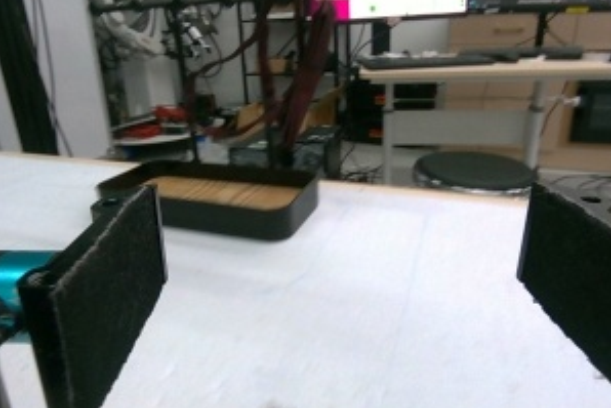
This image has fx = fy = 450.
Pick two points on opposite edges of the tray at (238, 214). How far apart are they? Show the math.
Physical size ≈ 20.6 cm
Opposite edges: (96, 190), (315, 207)
Size in the image = √((315 - 96)² + (207 - 190)²) = 220 px
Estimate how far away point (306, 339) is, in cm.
25.3
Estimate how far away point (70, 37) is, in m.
2.268
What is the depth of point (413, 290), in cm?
29.4
